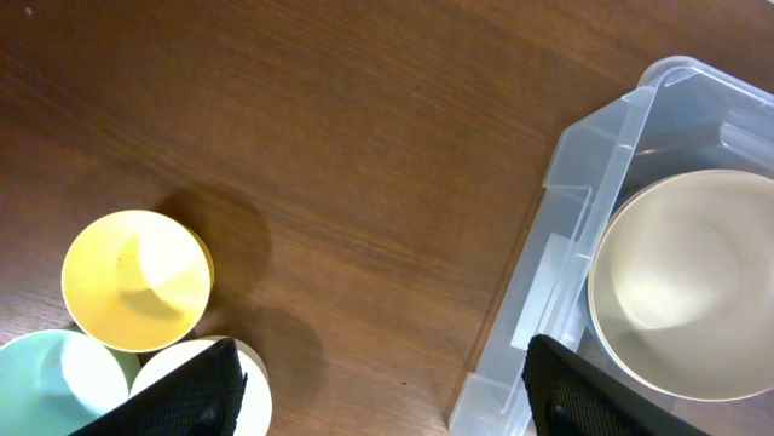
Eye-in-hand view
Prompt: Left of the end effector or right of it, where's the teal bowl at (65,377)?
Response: left

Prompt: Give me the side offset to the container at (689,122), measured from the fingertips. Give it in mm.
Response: right by 278

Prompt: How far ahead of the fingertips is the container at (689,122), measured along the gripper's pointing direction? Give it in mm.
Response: 290

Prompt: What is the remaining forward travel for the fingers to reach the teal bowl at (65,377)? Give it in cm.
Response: 19.4

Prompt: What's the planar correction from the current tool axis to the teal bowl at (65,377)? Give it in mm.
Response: left by 306 / down by 225

